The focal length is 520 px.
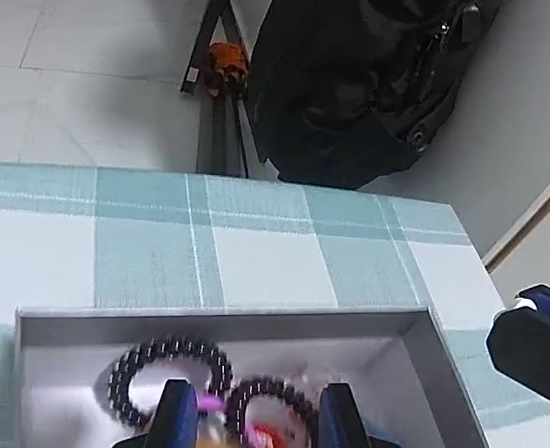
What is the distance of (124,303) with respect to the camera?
0.253m

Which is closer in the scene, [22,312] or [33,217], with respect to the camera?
[22,312]

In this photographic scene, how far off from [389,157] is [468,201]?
9.6 centimetres

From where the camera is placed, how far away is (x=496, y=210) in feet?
1.559

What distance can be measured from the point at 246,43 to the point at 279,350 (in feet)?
3.794

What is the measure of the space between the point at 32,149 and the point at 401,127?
694 millimetres

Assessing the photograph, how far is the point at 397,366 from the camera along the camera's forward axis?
0.249 metres

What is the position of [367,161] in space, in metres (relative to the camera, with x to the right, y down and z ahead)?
(0.096, -0.066, 0.531)

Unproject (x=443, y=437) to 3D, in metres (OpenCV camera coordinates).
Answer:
(0.078, 0.096, 0.213)

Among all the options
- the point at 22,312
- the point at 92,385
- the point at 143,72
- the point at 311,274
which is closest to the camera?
the point at 22,312

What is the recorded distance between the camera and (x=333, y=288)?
0.311 m

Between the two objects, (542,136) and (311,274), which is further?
(542,136)

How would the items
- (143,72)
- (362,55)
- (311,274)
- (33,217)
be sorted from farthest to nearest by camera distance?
(143,72) → (362,55) → (311,274) → (33,217)

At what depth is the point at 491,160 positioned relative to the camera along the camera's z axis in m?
0.485

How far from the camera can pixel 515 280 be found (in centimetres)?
54.2

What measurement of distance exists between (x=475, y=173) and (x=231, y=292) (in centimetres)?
33.6

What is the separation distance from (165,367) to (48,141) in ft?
2.741

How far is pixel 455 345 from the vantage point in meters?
0.312

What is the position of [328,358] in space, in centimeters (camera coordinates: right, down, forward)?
(2.6, 6.4, 23.9)

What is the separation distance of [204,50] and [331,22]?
0.639 m

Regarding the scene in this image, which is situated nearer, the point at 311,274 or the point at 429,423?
the point at 429,423

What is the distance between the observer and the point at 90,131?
972mm

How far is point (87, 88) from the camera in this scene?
1059 mm
